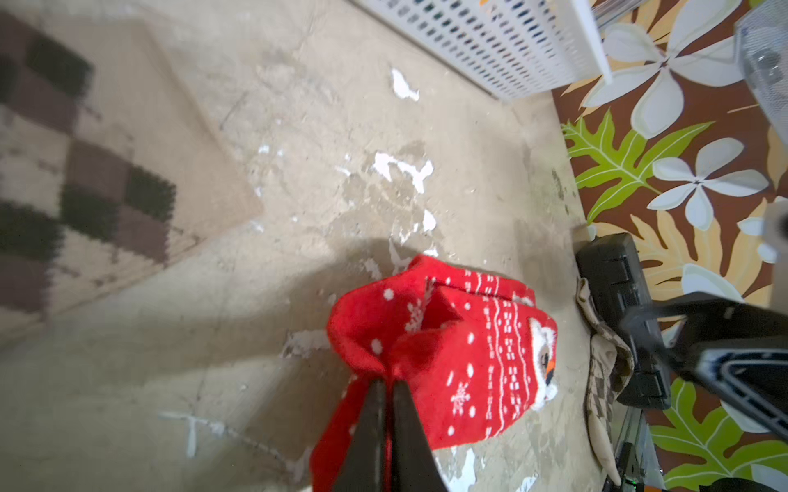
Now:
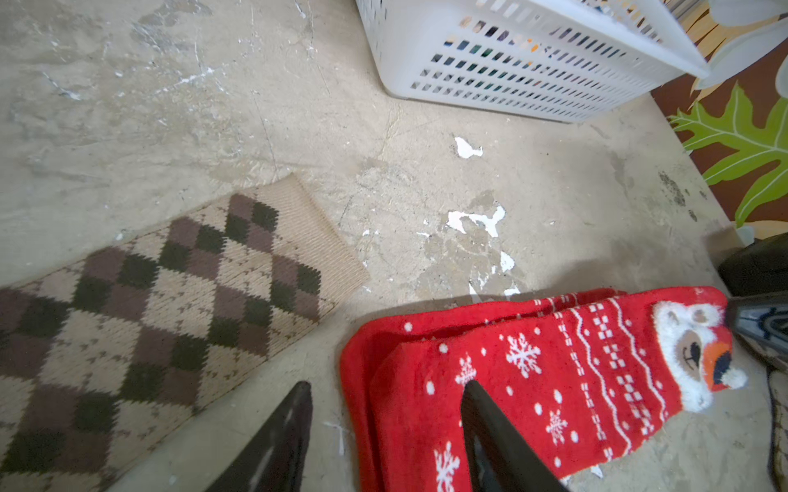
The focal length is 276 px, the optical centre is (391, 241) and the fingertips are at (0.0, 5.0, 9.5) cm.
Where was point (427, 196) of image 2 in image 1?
[353, 126]
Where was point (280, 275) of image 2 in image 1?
[87, 177]
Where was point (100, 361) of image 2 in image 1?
out of view
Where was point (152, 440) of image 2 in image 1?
out of view
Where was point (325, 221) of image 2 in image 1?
[195, 114]
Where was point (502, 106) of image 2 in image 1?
[445, 52]
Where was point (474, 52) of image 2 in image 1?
out of view
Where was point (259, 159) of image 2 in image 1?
out of view
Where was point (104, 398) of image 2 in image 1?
out of view
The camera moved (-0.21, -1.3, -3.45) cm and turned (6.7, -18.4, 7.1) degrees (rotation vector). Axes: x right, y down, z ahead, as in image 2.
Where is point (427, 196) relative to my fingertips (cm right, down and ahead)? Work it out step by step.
Same point in image 1: (353, 126)
Lens distortion: small, but non-square pixels can throw off triangulation
Depth by eye ≈ 20.1 cm
Right of the camera ≈ 2.6 cm
Down from the camera ≈ -3.1 cm
Offset = (right, down, depth) − fingertips = (2.6, -3.1, 20.1) − (0.0, 5.0, 9.5) = (2.6, -8.1, 10.6) cm
Between the fingers? no
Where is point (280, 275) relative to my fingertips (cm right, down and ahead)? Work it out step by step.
Same point in image 1: (87, 177)
Lens distortion: small
Corrected for the turn = (87, 177) rotated by (-6.7, 18.4, -7.1) degrees = (235, 245)
Disparity in x = 235 − 280 = -45 px
Pixels from centre = 235 − 391 = -156 px
Depth = (focal length × move right − pixels from centre × move ahead) / disparity = (276 × (-0.21) − (-156) × (-3.45)) / (-45) = (-57.96 − 538.2) / (-45) = -596.16 / (-45) = 13.2 cm
Right of the camera = (x − centre x) × depth / focal length = (280 − 391) × 13.2 / 276 = -5.3 cm
Down from the camera = (y − centre y) × depth / focal length = (275 − 241) × 13.2 / 276 = 1.6 cm
Offset = (right, down, depth) − fingertips = (-5.3, 1.6, 13.2) − (0.0, 5.0, 9.5) = (-5.3, -3.4, 3.7) cm
Between the fingers? no
